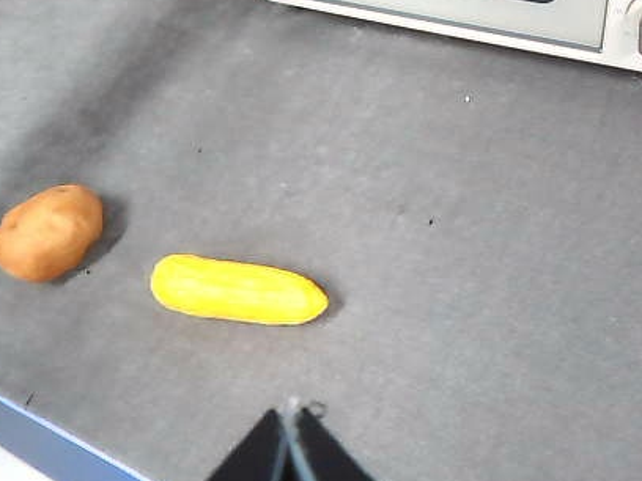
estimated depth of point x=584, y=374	446 millimeters
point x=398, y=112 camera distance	587 millimeters
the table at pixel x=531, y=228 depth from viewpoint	506 millimeters
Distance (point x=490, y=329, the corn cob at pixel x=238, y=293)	172 millimeters
